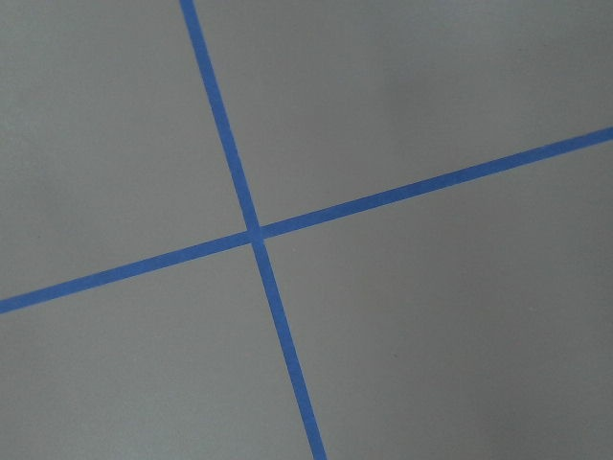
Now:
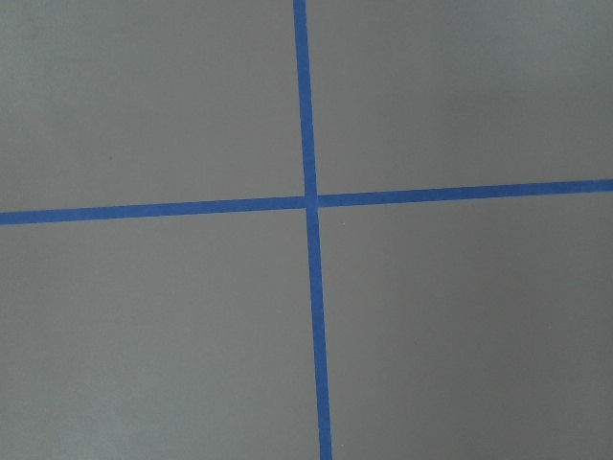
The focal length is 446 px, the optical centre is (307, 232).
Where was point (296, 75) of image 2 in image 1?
[210, 108]
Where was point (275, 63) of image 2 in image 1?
[185, 101]
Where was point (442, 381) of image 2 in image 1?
[431, 388]
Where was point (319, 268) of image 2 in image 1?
[279, 301]
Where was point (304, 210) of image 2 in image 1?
[249, 245]
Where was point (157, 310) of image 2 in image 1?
[122, 382]
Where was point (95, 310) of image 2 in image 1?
[58, 397]
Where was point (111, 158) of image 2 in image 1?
[39, 237]
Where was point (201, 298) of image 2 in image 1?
[165, 359]
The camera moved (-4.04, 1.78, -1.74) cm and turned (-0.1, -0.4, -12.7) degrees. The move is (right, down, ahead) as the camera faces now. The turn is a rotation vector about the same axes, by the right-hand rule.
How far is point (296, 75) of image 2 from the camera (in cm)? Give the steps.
Match in image 1: (210, 108)
Lens distortion: small
Corrected for the turn = (210, 108) rotated by (0.1, 0.4, 12.7) degrees = (243, 89)
Disparity in x = 243 - 296 = -53 px
Pixels from centre = 243 - 307 = -64 px
Depth = (focal length × move right - pixels from centre × move ahead) / disparity = (446 × (-4.04) - (-64) × (-1.74)) / (-53) = (-1801.84 - 111.36) / (-53) = -1913.2 / (-53) = 36.1 cm
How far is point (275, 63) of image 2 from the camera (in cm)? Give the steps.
Match in image 1: (185, 101)
Lens distortion: small
Corrected for the turn = (185, 101) rotated by (0.1, 0.4, 12.7) degrees = (220, 77)
Disparity in x = 220 - 275 = -55 px
Pixels from centre = 220 - 307 = -87 px
Depth = (focal length × move right - pixels from centre × move ahead) / disparity = (446 × (-4.04) - (-87) × (-1.74)) / (-55) = (-1801.84 - 151.38) / (-55) = -1953.22 / (-55) = 35.5 cm
